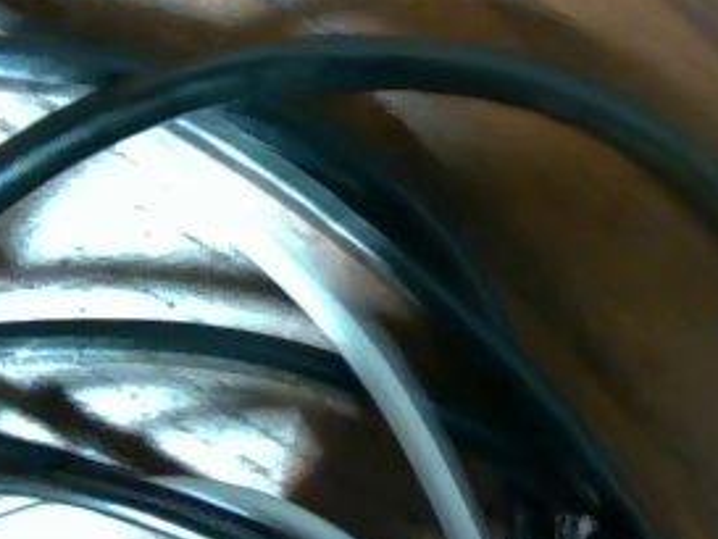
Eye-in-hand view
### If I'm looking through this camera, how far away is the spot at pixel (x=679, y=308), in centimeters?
about 8.6 cm

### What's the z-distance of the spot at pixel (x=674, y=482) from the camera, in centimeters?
about 9.2 cm

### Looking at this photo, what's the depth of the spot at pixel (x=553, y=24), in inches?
about 3.1 in

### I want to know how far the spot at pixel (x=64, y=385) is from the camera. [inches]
about 3.6 in

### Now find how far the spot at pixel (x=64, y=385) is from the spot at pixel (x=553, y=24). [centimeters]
about 6.2 cm

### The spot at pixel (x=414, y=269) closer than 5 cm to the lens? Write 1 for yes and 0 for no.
0

